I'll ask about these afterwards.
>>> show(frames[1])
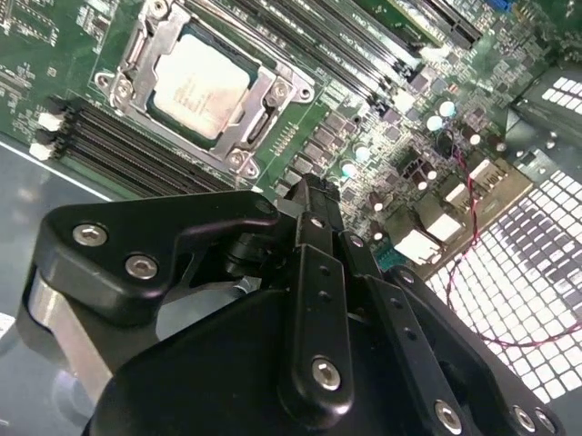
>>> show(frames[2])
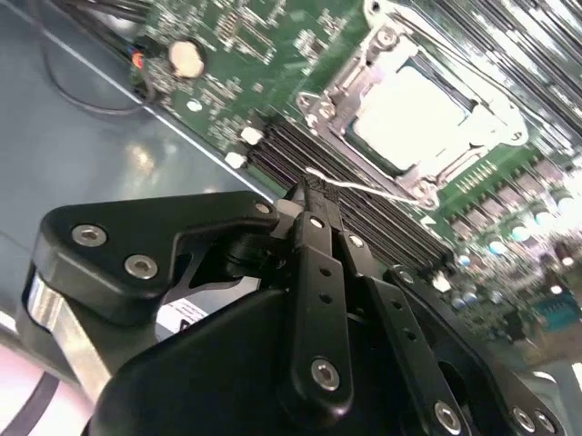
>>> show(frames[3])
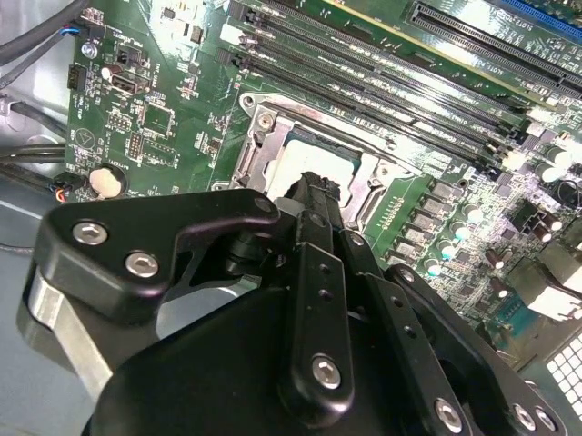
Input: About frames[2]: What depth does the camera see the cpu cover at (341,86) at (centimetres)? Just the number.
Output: 18.4
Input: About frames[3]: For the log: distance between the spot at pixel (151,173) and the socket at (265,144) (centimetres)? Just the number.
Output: 7.5
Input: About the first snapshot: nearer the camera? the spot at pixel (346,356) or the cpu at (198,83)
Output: spot at pixel (346,356)
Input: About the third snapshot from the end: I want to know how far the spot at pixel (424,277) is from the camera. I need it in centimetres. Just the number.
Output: 21.5
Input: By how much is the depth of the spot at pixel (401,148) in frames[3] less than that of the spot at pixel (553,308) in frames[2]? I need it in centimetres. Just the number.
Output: 3.1
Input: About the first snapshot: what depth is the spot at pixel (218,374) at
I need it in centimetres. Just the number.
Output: 6.1
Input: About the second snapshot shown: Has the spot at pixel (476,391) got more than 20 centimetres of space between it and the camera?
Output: No
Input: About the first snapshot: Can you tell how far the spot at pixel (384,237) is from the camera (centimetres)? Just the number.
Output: 23.9
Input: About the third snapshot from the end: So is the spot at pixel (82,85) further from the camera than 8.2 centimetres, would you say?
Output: Yes
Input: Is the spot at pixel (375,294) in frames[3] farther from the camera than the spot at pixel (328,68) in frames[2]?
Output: No
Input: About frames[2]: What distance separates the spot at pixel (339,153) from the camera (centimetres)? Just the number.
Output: 21.0
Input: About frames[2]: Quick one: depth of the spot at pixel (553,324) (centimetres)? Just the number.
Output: 22.4
